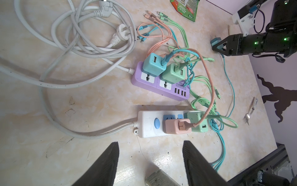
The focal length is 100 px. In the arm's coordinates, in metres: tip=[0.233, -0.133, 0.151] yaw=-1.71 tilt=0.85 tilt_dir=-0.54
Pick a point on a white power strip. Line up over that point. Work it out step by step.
White power strip: pixel (147, 124)
Where the gripper would land: (121, 134)
Offset right in the picture ~ 0.047 m
Offset up in the picture ~ 0.019 m
Picture right, in the arm's axes = (cos(yaw), sin(yaw)) = (cos(-1.71), sin(-1.71)) = (-0.139, -0.990)
Picture up, in the arm's axes = (-sin(yaw), cos(yaw)) = (0.990, -0.139)
Move = offset right * picture right + offset up * picture up = 0.047 * (-0.139, -0.990) + 0.019 * (0.990, -0.139) = (0.012, -0.049) m
New position = tip + move = (0.233, -0.133) + (0.012, -0.049) = (0.245, -0.182) m
Length of the move = sqrt(0.012**2 + (-0.049)**2) = 0.050 m
Lined up before moving (within 0.02 m)? 0.050 >= 0.02, so no
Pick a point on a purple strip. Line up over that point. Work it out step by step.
Purple strip: pixel (151, 83)
Where the gripper would land: (121, 134)
Offset right in the picture ~ 0.054 m
Offset up in the picture ~ 0.104 m
Picture right, in the arm's axes = (cos(yaw), sin(yaw)) = (cos(-1.71), sin(-1.71)) = (-0.139, -0.990)
Picture up, in the arm's axes = (-sin(yaw), cos(yaw)) = (0.990, -0.139)
Move = offset right * picture right + offset up * picture up = 0.054 * (-0.139, -0.990) + 0.104 * (0.990, -0.139) = (0.095, -0.068) m
New position = tip + move = (0.233, -0.133) + (0.095, -0.068) = (0.328, -0.201) m
Length of the move = sqrt(0.095**2 + (-0.068)**2) = 0.117 m
Lined up before moving (within 0.02 m)? 0.117 >= 0.02, so no
